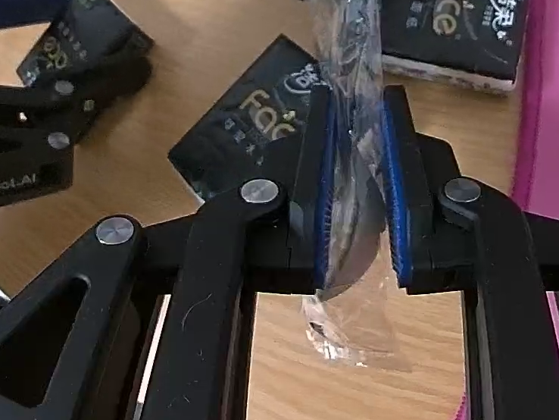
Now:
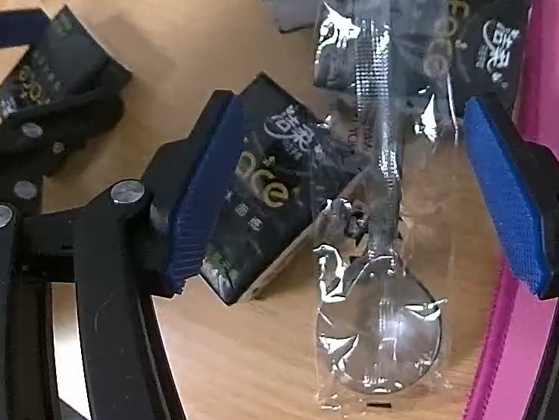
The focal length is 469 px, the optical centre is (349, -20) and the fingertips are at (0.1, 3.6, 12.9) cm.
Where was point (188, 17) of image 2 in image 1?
out of view
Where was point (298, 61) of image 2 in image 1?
[317, 25]
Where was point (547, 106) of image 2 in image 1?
[549, 64]
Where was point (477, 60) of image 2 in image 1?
[483, 19]
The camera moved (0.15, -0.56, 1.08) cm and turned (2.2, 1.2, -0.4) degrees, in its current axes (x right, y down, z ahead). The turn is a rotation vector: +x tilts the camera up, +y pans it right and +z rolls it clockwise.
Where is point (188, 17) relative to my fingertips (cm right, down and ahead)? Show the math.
In image 1: out of view, so can't triangulate
Depth by eye ~ 19.6 cm
Right of the camera ~ -7.1 cm
Down from the camera ~ 1.6 cm
Offset = (right, down, depth) - fingertips = (-7.1, 1.6, 19.6) - (0.1, 3.6, 12.9) = (-7.2, -2.0, 6.7) cm
If I closed now, would that point be between the fingertips? no
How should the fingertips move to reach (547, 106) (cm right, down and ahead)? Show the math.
In image 1: (549, 64)
Lens distortion: too large to triangulate
Depth by eye ~ 14.1 cm
Right of the camera ~ 6.5 cm
Down from the camera ~ 4.2 cm
Offset = (right, down, depth) - fingertips = (6.5, 4.2, 14.1) - (0.1, 3.6, 12.9) = (6.4, 0.6, 1.2) cm
If I closed now, would that point be between the fingertips? no
